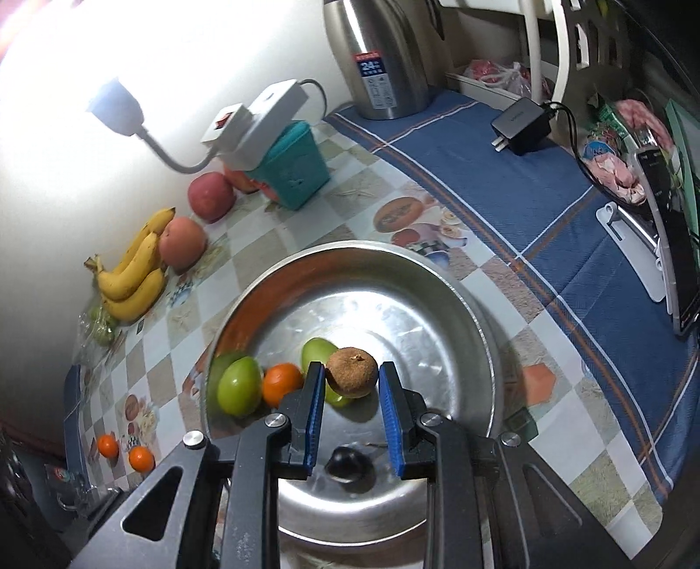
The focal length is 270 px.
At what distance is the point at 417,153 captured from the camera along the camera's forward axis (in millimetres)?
281

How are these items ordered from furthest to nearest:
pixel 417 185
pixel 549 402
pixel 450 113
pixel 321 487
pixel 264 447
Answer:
pixel 450 113
pixel 417 185
pixel 321 487
pixel 549 402
pixel 264 447

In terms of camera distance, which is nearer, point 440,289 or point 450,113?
point 440,289

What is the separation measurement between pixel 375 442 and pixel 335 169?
30.8cm

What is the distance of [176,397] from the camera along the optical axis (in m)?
0.253

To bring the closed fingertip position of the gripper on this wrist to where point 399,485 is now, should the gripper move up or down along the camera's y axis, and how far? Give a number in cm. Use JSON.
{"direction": "down", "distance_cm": 9.3}

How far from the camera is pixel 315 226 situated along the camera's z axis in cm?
28.1

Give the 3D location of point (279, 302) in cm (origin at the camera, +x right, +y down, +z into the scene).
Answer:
(-6.2, 0.1, 23.9)

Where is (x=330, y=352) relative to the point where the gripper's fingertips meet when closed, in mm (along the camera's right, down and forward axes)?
(-13, -1, 52)

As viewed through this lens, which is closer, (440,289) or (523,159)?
(440,289)

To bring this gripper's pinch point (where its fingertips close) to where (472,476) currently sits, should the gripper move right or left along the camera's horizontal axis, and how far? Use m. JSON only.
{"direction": "right", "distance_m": 0.029}

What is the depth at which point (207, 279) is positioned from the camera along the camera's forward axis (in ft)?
1.017

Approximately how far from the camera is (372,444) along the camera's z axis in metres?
0.173

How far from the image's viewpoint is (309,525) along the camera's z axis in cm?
14.0

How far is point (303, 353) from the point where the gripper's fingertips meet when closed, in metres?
0.070

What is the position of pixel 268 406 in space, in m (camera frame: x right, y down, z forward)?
(-0.069, 0.090, 0.210)

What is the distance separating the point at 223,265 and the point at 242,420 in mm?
192

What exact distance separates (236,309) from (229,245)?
0.136 meters

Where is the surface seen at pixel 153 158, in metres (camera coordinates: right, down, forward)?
(-0.323, -0.235, 0.310)

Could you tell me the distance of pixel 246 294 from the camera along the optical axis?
0.229 m

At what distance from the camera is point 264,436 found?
6.9 cm

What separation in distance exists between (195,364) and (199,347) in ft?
0.066

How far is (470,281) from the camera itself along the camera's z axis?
0.649 feet

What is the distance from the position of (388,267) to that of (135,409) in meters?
0.390

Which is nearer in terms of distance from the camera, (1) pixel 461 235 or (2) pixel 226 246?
(1) pixel 461 235

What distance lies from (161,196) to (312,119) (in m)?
0.298

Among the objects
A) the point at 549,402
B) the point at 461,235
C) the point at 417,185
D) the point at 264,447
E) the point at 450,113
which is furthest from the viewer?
the point at 450,113
